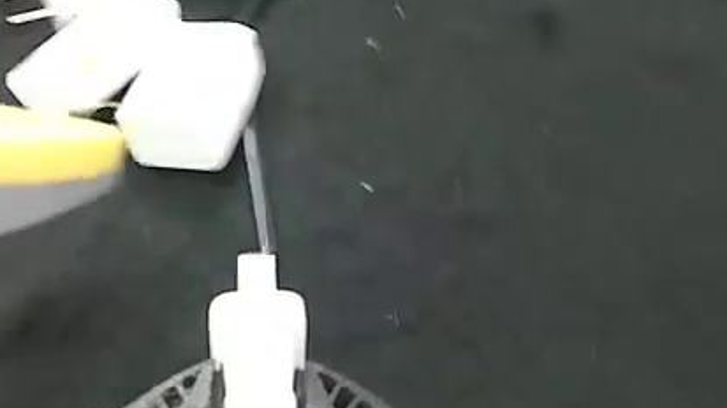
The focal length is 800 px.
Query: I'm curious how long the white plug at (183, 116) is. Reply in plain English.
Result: Approximately 52 mm.
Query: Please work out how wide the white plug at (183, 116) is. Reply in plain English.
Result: 35 mm wide.
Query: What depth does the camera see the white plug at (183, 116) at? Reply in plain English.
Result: Somewhere near 231 mm.
